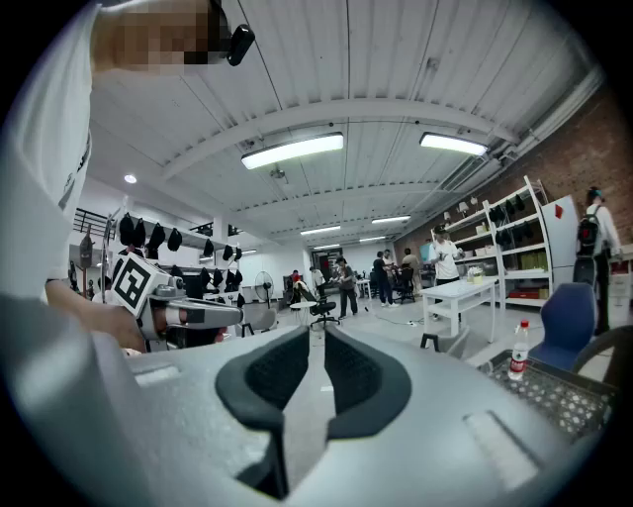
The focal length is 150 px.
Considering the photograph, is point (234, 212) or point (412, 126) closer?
point (412, 126)

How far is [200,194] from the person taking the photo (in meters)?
2.32

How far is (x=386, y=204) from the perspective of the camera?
13.088 ft

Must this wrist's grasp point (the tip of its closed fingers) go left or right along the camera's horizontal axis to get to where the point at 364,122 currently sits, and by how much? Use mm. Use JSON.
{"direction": "right", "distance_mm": 590}

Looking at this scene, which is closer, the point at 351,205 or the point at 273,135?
the point at 273,135

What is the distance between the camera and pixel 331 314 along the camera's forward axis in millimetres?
3976

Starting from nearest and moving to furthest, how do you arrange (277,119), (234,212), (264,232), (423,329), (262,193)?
(277,119) < (423,329) < (262,193) < (234,212) < (264,232)

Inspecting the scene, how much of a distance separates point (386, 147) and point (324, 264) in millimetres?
3864

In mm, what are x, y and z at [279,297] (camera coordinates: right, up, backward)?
(-1306, -1565, -4860)

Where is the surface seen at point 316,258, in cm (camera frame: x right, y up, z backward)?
(-2.4, -24.9, -509.3)

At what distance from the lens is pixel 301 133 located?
160.2 centimetres

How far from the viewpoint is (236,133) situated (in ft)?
4.29

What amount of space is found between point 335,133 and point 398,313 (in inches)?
148.58

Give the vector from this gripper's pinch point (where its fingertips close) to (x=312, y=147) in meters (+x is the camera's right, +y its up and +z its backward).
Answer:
(-0.056, 1.227, -1.358)

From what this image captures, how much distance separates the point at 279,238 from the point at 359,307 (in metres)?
3.37

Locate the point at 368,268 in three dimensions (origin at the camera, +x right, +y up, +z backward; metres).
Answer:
(1.799, -0.608, -5.092)

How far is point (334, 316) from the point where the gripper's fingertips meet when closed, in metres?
4.12

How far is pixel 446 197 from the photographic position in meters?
3.48

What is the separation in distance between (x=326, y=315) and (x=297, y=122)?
155.75 inches

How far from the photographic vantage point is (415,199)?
12.246 ft

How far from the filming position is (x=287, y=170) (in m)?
2.29

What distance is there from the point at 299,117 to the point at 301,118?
0.085ft

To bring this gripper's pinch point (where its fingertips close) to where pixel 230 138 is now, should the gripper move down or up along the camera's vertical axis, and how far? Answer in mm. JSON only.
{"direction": "up", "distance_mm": 1365}

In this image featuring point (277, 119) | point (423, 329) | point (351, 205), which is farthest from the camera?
point (351, 205)

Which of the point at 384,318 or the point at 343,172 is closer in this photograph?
the point at 343,172

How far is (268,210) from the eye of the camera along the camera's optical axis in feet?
10.71

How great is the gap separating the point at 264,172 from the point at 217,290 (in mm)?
2109
